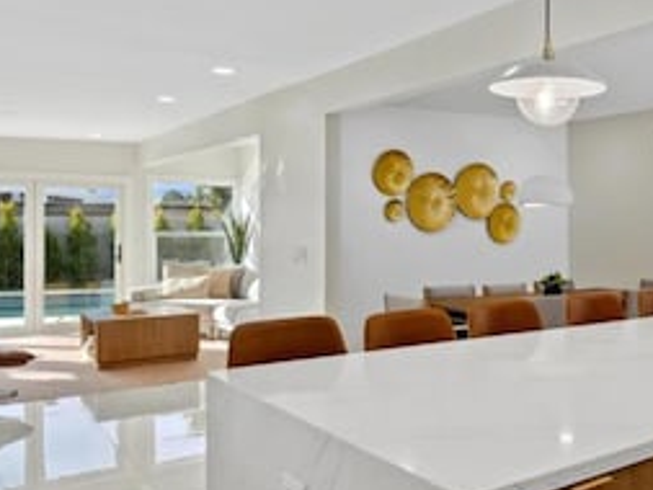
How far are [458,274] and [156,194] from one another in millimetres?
5585

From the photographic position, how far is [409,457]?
1449 millimetres

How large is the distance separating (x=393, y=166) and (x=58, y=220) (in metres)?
5.88

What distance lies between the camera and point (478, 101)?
7.65 meters

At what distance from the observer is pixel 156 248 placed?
40.3 feet

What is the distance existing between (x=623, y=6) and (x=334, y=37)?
2.28 metres

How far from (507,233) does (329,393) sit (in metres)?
6.70

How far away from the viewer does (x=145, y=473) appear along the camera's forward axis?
4455mm

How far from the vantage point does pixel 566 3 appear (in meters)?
4.16

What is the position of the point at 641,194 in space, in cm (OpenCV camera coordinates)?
(330, -55, 809)

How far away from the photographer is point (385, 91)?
5.91 m

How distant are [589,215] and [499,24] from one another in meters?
4.61

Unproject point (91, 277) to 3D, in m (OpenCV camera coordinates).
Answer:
(-3.08, 0.49, 12.12)

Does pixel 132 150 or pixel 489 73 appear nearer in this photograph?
pixel 489 73

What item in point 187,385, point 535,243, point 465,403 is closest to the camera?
point 465,403

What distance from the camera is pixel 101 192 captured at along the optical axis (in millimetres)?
12218

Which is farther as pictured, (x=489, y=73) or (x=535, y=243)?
(x=535, y=243)

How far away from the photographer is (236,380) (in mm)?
2275

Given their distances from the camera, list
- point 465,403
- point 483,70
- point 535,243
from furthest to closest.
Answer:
point 535,243 > point 483,70 > point 465,403

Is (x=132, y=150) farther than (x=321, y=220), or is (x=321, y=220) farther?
(x=132, y=150)

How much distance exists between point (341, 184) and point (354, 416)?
5702 mm

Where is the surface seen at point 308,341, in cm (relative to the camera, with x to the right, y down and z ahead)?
(-5, 34, 286)

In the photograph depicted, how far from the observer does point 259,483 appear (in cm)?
199
